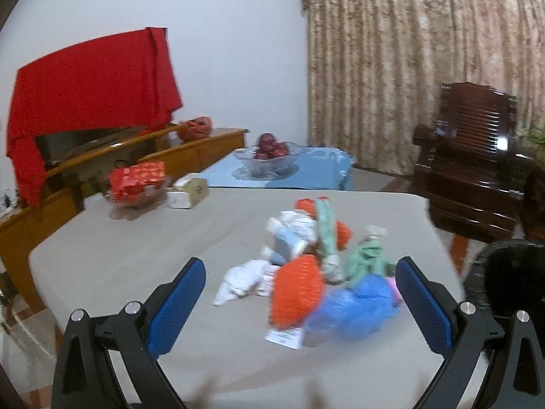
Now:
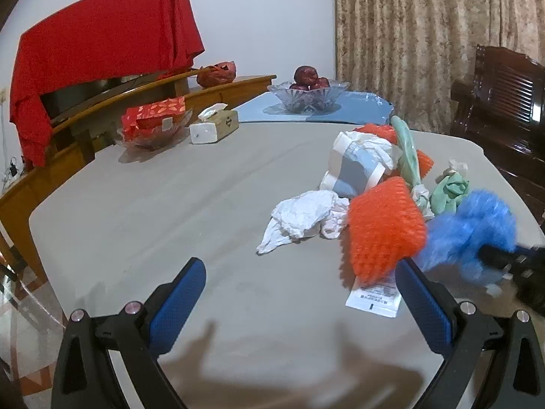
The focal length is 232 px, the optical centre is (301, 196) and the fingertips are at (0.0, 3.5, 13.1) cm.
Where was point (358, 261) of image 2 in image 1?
[274, 314]
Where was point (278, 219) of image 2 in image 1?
[227, 282]
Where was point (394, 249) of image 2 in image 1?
[295, 308]
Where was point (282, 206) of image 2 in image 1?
[230, 272]
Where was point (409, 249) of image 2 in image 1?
[304, 309]
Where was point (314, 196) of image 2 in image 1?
[252, 265]
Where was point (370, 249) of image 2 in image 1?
[280, 307]
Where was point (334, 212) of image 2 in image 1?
[267, 276]
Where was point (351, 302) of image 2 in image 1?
[268, 337]
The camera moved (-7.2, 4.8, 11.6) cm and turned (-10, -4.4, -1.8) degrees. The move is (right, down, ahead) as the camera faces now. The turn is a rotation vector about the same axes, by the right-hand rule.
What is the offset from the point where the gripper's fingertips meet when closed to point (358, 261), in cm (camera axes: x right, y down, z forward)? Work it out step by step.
In image 1: (274, 314)
Lens distortion: too large to triangulate
Depth ≈ 19.1 cm
Right of the camera ≈ 4.9 cm
Down from the camera ≈ 5.6 cm
From the fingertips = (right, down, depth) - fingertips = (4.9, 5.6, 19.1) - (0.0, 3.5, 13.1) = (4.9, 2.1, 6.0) cm
Between the fingers? no
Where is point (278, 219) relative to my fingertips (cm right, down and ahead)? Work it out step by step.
In image 1: (227, 282)
Lens distortion: too large to triangulate
Depth ≈ 26.0 cm
Right of the camera = (x - centre x) × depth / focal length = (278 - 301) × 26.0 / 232 = -2.6 cm
Down from the camera = (y - centre y) × depth / focal length = (219 - 196) × 26.0 / 232 = 2.6 cm
From the fingertips = (right, down, depth) - fingertips = (-2.6, 2.6, 26.0) - (0.0, 3.5, 13.1) = (-2.6, -0.9, 12.9) cm
Between the fingers? no
